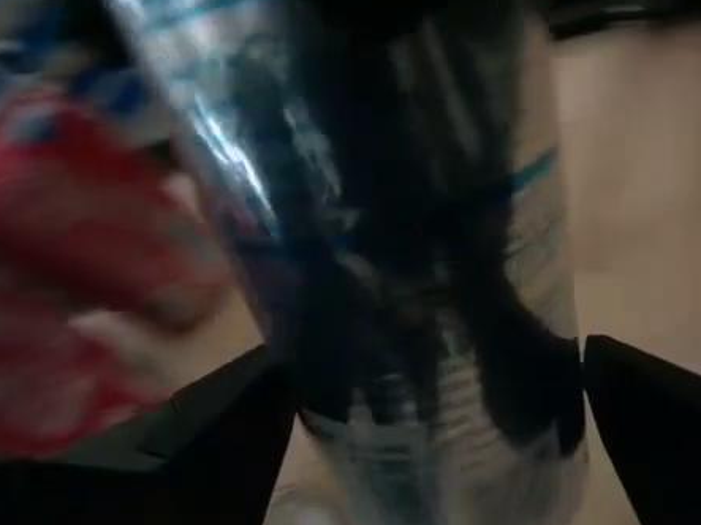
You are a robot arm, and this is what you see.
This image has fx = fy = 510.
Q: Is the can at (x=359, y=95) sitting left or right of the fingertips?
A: left
